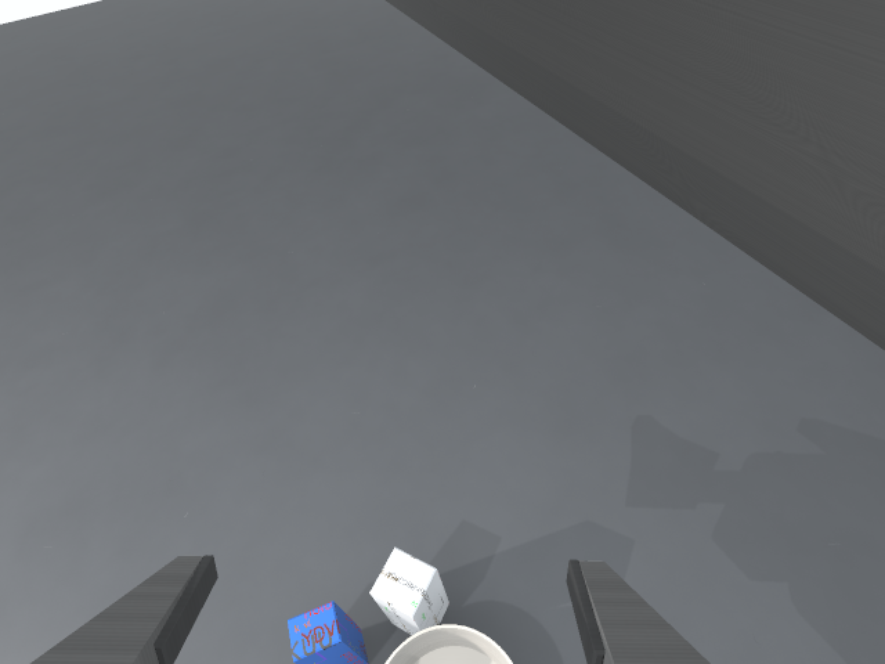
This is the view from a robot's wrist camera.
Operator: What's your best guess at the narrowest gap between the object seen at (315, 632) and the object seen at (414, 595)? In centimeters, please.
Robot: 1.7
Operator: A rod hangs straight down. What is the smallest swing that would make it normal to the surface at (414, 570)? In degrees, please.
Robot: 0
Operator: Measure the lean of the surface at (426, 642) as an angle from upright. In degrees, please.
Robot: 3
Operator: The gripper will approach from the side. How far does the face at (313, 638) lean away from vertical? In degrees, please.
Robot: 90
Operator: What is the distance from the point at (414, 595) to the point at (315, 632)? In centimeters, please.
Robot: 4.6
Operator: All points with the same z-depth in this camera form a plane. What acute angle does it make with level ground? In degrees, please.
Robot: 42
